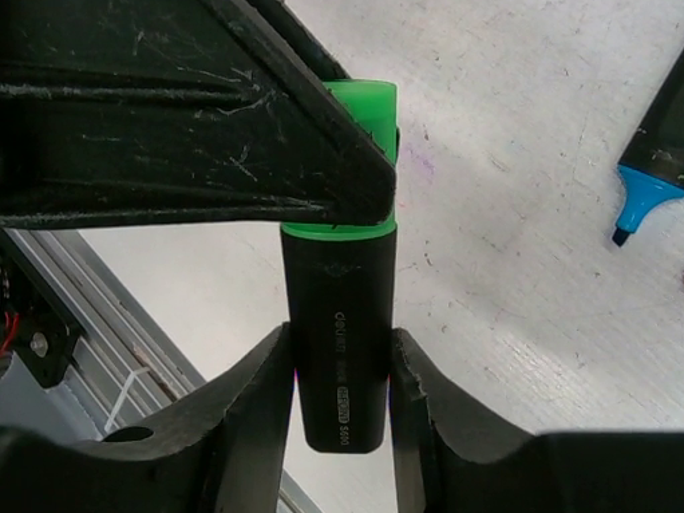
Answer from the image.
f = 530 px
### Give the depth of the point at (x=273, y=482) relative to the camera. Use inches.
4.4 in.

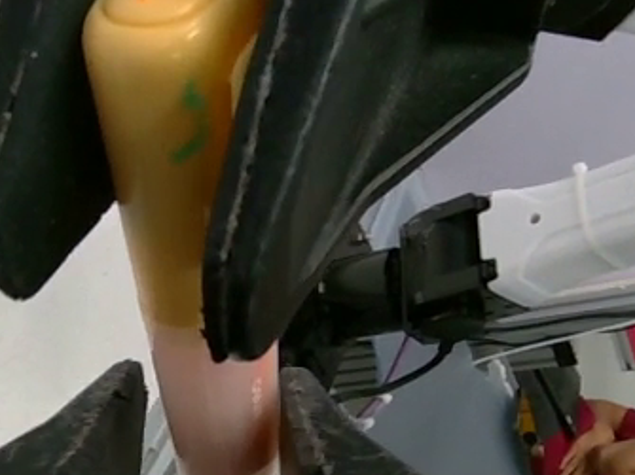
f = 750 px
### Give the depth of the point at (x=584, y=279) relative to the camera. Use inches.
18.0 in.

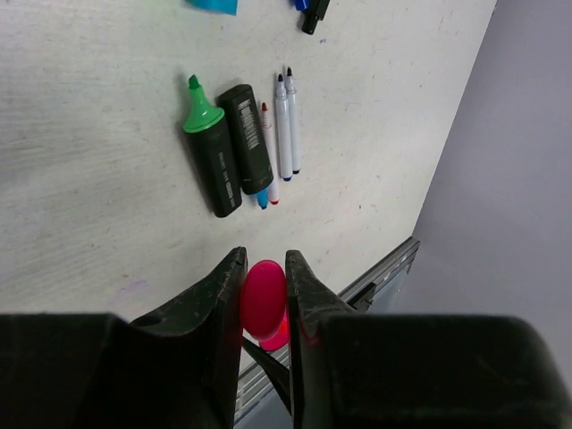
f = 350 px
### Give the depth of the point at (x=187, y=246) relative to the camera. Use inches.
9.8 in.

